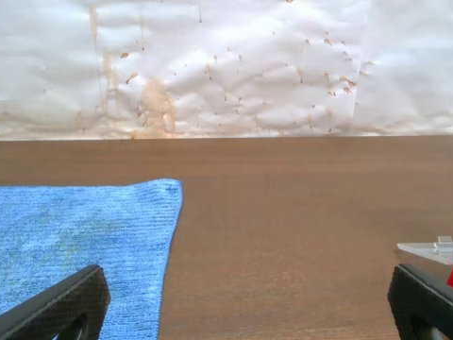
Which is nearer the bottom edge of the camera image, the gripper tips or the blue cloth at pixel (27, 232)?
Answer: The gripper tips.
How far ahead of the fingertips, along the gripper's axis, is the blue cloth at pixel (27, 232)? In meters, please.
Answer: 0.205 m.
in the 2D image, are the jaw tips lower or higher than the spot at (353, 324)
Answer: Higher.
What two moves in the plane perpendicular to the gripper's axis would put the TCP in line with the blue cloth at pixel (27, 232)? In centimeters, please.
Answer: Left 26.9 cm, then down 15.4 cm.
